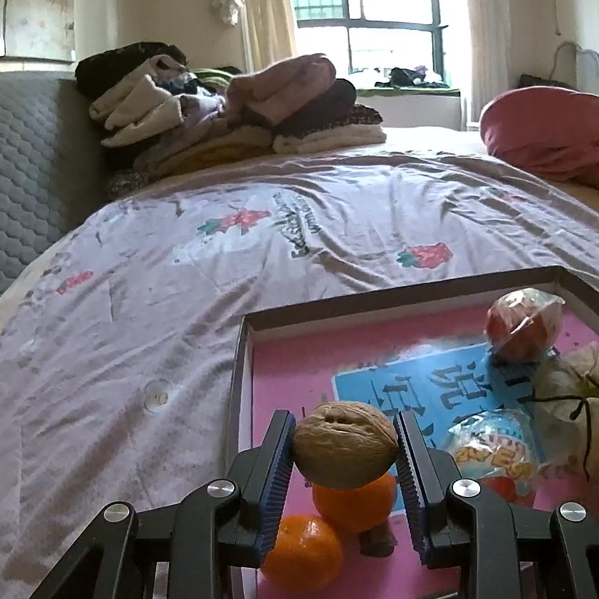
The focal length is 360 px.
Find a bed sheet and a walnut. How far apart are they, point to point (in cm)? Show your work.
Bed sheet: pixel (56, 426), depth ≈ 21.0 cm
Walnut: pixel (345, 444), depth ≈ 10.1 cm
Gap across the image ≈ 24.0 cm
Depth gap = 21.0 − 10.1 = 10.9 cm
Straight-line distance = √(gap across the image² + depth gap²) = √(24.0² + 10.9²) = 26.4 cm
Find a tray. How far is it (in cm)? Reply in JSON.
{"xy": [300, 356], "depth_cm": 27.2}
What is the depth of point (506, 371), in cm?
24.0
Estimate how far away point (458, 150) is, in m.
0.89
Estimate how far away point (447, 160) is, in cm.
73.0
